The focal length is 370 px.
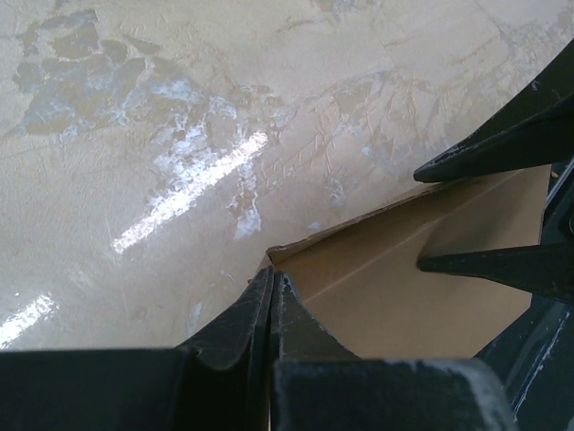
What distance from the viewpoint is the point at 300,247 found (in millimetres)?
165

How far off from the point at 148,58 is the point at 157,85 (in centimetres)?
2.0

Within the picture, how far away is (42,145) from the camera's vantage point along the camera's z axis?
0.21 m

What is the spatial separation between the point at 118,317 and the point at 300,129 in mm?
172

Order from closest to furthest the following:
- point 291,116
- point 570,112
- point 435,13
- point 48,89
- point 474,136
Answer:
point 570,112 → point 474,136 → point 48,89 → point 291,116 → point 435,13

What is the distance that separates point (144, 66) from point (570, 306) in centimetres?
39.3

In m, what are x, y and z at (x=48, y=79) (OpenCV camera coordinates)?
(-0.143, -0.082, 0.224)

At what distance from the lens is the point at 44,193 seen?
0.693ft

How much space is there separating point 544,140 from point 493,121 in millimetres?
20

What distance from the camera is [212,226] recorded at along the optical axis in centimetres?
23.8

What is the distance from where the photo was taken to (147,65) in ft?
0.80

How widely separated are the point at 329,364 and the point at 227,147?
0.23m

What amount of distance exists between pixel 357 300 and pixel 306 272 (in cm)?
2.8

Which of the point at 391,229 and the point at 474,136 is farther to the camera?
the point at 391,229

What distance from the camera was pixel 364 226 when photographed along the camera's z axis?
0.18 meters

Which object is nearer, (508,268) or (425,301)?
(508,268)

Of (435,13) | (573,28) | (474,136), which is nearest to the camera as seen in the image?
(474,136)

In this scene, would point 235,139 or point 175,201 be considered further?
point 235,139

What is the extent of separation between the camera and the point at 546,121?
130 mm

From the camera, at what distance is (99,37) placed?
23.8 centimetres

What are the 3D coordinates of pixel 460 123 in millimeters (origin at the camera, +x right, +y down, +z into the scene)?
(155, -82, 326)

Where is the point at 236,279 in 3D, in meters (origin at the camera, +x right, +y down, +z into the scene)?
(-0.032, 0.041, 0.236)

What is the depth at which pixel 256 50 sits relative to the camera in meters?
0.27
